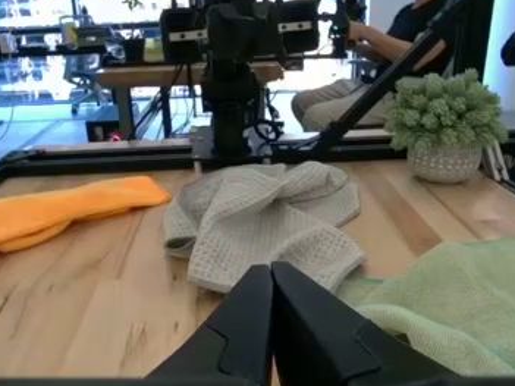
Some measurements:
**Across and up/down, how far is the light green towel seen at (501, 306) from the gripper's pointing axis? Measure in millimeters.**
right 219 millimeters, down 159 millimeters

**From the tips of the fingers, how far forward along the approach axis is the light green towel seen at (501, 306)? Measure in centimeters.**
approx. 24.2 centimeters

